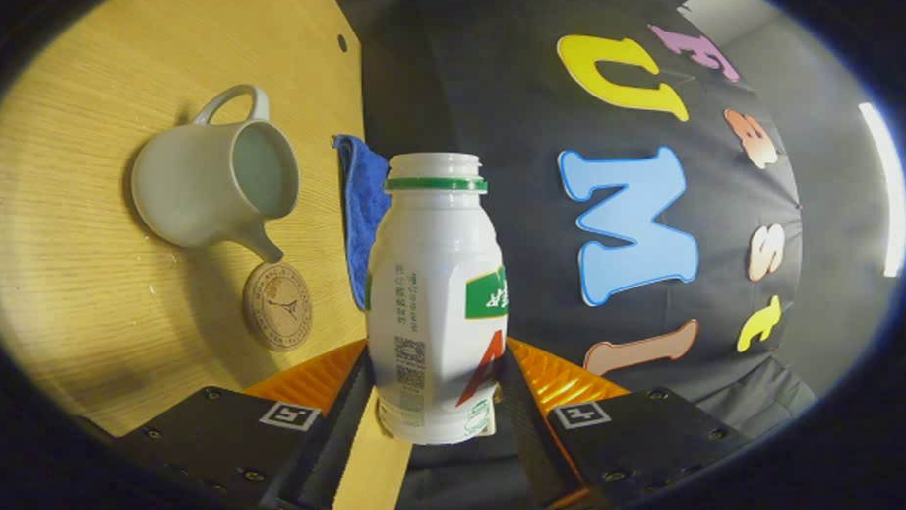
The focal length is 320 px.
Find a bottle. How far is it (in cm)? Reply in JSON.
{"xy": [438, 304], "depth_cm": 10.6}
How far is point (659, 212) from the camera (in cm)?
49.9
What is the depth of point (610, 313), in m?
0.52
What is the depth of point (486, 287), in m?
0.11
